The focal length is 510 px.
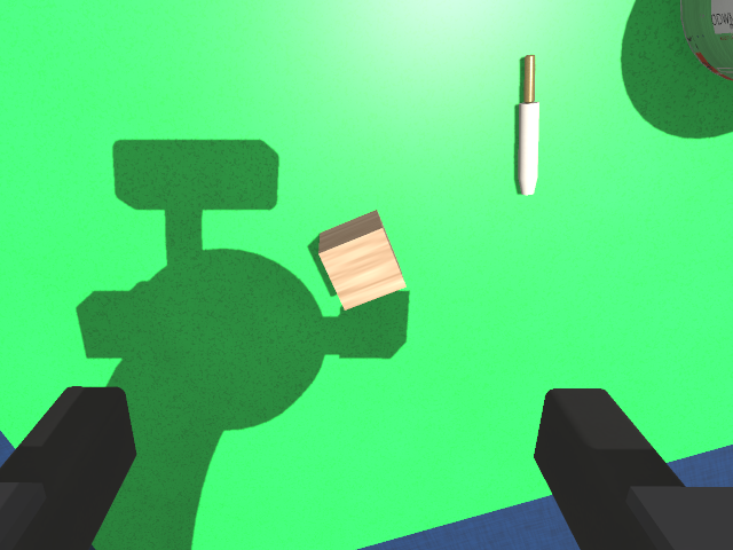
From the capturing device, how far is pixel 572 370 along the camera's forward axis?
26.8 centimetres

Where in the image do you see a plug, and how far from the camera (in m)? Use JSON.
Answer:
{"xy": [528, 131], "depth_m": 0.213}

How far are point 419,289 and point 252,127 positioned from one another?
0.11m

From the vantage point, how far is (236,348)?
0.25m

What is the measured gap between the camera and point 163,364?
253mm

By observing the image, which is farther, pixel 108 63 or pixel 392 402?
pixel 392 402

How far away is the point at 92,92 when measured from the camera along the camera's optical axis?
20.2 cm

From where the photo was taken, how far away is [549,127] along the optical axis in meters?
0.22

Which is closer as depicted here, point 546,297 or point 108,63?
point 108,63

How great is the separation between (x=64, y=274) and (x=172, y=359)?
6.5 centimetres

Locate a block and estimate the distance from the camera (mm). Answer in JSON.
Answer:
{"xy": [360, 260], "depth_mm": 208}

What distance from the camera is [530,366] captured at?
0.27m

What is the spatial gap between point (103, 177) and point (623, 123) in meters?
0.22

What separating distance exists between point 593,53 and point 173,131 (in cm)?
17.4

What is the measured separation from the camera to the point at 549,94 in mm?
215

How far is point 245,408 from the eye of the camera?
0.27 meters

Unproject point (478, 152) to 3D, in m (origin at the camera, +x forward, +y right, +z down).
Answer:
(0.222, 0.047, -0.052)

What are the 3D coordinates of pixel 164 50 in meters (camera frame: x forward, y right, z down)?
(0.198, -0.081, -0.089)
